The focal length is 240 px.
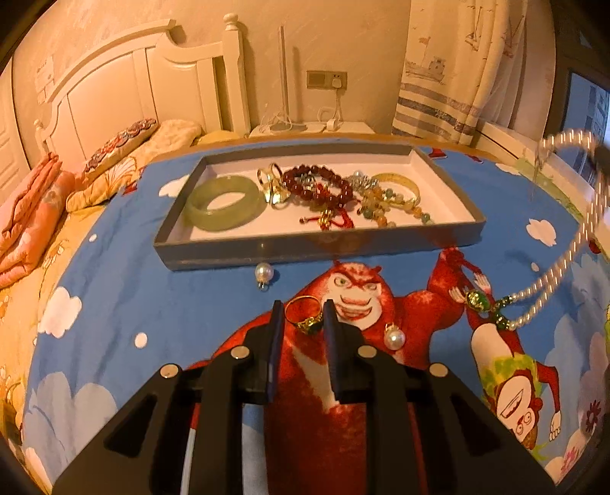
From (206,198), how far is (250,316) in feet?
0.502

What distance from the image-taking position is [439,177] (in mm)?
237

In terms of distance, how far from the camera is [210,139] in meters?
0.832

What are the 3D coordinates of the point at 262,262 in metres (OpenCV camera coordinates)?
(-0.032, 0.009, 0.178)

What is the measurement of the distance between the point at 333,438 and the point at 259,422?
4.1cm

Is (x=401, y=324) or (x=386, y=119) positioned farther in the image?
(x=386, y=119)

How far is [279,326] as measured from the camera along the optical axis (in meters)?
0.091

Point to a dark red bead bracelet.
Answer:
[318, 187]

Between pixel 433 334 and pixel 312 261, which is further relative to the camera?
pixel 312 261

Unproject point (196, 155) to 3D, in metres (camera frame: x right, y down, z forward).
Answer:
(-0.179, -0.161, 0.341)

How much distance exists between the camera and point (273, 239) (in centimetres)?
16.1

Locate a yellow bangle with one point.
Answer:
(400, 183)

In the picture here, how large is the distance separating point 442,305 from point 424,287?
2.0cm

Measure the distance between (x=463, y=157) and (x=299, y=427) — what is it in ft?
1.548

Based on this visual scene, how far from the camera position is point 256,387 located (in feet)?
0.198

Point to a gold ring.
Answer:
(303, 314)

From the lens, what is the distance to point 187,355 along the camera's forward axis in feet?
0.427

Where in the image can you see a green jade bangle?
(225,204)

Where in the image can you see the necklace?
(564,267)

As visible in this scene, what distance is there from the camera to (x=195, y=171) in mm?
244

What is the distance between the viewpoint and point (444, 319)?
142 millimetres

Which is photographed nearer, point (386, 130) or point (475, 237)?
point (475, 237)
